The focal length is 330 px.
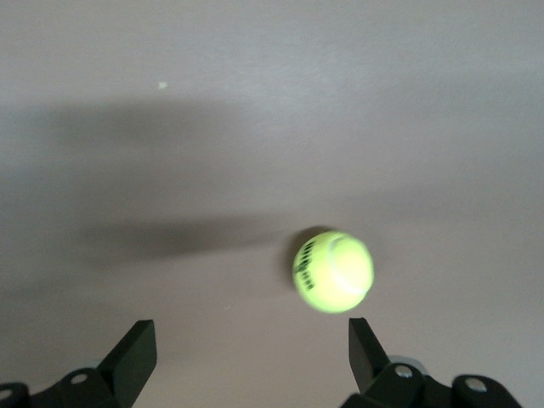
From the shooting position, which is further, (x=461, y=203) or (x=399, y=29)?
(x=461, y=203)

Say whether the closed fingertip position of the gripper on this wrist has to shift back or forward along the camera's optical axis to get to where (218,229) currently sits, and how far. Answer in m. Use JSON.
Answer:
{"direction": "forward", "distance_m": 0.129}

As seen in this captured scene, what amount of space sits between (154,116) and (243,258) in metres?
0.145

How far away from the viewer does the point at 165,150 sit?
10.47 inches

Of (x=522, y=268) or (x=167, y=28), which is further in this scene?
(x=522, y=268)

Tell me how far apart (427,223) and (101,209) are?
0.988 ft

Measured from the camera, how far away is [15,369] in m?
0.298

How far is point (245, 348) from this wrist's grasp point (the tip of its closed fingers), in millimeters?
192

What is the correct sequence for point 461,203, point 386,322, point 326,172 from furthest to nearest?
point 386,322 > point 461,203 > point 326,172

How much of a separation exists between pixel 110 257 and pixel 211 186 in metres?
0.107

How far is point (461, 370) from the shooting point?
0.395m

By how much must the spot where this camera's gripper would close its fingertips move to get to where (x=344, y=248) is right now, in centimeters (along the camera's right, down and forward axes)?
(6.8, -2.4, 10.5)

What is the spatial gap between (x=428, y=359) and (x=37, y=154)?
0.444 m

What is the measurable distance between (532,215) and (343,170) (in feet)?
0.724

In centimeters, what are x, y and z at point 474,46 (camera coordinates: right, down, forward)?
(17.4, -13.8, 28.3)

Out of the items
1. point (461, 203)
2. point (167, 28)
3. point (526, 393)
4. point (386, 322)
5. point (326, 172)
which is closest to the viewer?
point (167, 28)

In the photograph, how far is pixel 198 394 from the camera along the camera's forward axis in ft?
1.119

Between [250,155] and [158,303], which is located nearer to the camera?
[250,155]

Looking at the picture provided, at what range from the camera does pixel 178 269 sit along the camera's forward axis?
29.7 centimetres

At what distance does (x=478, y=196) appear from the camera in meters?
0.328

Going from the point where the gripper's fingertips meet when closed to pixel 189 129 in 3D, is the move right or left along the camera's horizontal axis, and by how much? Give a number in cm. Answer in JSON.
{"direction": "left", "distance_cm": 5.7}

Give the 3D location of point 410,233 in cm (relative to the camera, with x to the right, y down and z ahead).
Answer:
(13.7, 2.8, 32.7)

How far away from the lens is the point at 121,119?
0.254 m

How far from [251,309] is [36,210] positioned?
20.4cm

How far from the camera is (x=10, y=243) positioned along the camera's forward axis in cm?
26.7

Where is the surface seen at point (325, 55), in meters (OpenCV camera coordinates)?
(0.042, -0.121, 0.265)

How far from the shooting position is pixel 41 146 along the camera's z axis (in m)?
0.250
